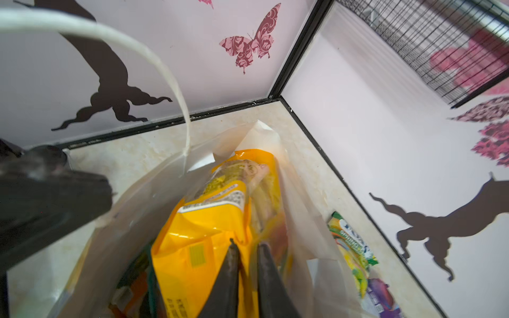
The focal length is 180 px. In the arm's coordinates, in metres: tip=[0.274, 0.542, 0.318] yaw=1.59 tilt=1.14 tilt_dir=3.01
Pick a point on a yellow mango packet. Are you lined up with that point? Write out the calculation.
Yellow mango packet: at (234, 208)
Where the gripper would land if lowered vertically: (244, 252)
Gap right in the image ≈ -0.010 m
Gap up in the image ≈ 0.018 m
Image right, in the arm's axes = (cos(yaw), sin(yaw)) = (cos(1.59), sin(1.59)) = (-0.019, 1.000)
Image up, in the arm's axes = (-sin(yaw), cos(yaw)) = (-1.000, -0.019)
Move = gap right * image right + gap up * image up = -0.010 * (-0.019, 1.000) + 0.018 * (-1.000, -0.019) = (-0.018, -0.010) m
New position = tip + move = (0.274, 0.542) + (-0.018, -0.010) = (0.256, 0.532) m
Distance to move = sqrt((-0.018)^2 + (-0.010)^2) = 0.021 m
Lined up (within 0.02 m)? 0.021 >= 0.02, so no
